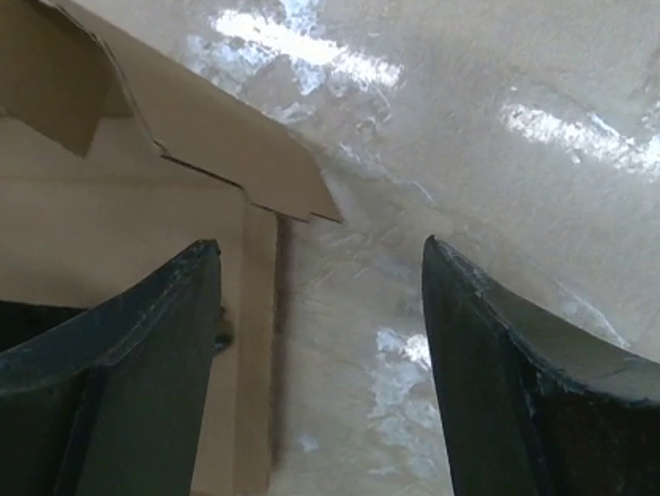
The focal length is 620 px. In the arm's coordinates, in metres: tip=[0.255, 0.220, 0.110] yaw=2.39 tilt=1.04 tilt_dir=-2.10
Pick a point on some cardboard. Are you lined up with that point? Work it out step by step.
Cardboard: pixel (18, 158)
Going straight down, the gripper lands at: (406, 253)
Error right in the image ≈ -0.189 m
Error up in the image ≈ 0.044 m
Image right, in the arm's axes = (cos(yaw), sin(yaw)) = (cos(2.39), sin(2.39)) = (-0.731, 0.683)
Image up, in the arm's axes = (-sin(yaw), cos(yaw)) = (-0.683, -0.731)
Move = error right · image right + error up · image up = -0.189 · (-0.731, 0.683) + 0.044 · (-0.683, -0.731) = (0.108, -0.161) m
Goal = tip + move = (0.255, 0.220) + (0.108, -0.161) = (0.363, 0.059) m
Length of the move = √(0.108² + (-0.161)²) = 0.194 m
Lined up (within 0.02 m)? 0.194 ≥ 0.02, so no
